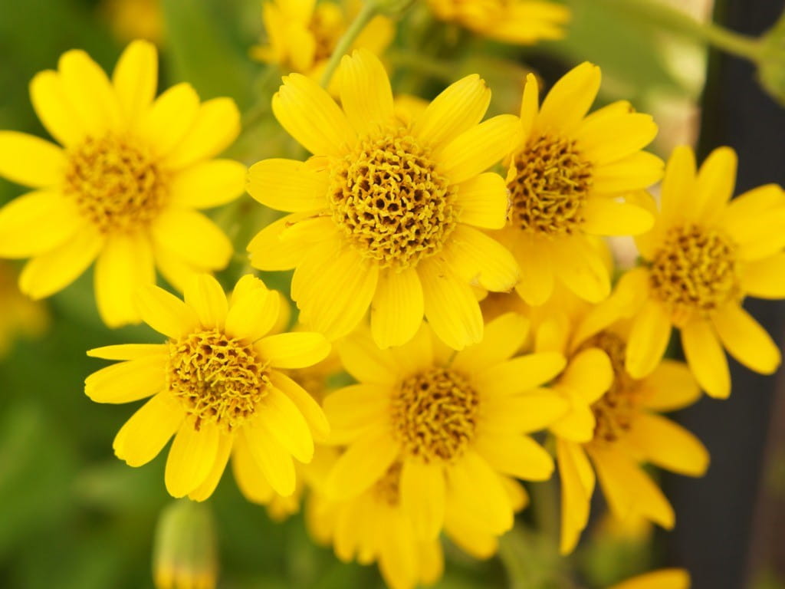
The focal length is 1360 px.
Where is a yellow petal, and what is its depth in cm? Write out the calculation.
Location: (123, 277)
Edges: (111, 327), (132, 233)
Apparent size = √((132 - 111)² + (327 - 233)²) = 96 px
Real size ≈ 1.7 cm
Distance = focal length · real size / apparent size = 1360 · 1.7 / 96 = 24.1 cm
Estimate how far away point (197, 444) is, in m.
0.209
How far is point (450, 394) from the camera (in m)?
0.229
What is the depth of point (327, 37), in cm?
24.1
